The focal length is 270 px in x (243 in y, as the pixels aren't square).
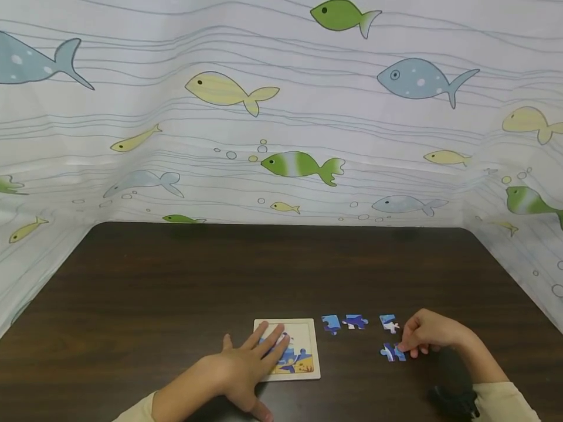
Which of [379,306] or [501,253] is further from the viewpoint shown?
[501,253]

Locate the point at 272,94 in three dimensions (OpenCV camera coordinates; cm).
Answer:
(-1.4, -21.3, 44.7)

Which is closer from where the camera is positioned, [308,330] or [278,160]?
[308,330]

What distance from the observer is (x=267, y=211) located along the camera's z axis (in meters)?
0.66

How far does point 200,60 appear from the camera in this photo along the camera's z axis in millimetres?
406

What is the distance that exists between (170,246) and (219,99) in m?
0.38

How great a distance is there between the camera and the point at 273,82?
1.430ft

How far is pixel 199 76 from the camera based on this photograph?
0.43 metres

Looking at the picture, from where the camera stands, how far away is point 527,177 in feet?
1.79

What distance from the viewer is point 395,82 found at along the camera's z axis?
44.3cm

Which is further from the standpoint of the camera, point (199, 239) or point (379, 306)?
point (199, 239)

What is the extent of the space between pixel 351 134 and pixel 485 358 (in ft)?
1.46

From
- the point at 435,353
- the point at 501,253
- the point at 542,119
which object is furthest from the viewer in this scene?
the point at 501,253

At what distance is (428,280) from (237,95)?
576 millimetres

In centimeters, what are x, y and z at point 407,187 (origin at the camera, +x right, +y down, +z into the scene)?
(27.5, -5.7, 57.8)

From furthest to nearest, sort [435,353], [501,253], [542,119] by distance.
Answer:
[501,253], [542,119], [435,353]

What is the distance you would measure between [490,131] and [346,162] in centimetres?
26.9

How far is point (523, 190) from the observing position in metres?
0.54

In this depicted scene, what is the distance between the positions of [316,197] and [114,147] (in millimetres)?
393

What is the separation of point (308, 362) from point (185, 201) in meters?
0.45

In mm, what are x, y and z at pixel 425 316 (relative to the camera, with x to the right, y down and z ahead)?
(246, 200, 451)

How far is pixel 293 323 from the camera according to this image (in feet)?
1.64

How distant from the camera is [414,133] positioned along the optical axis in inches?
19.35
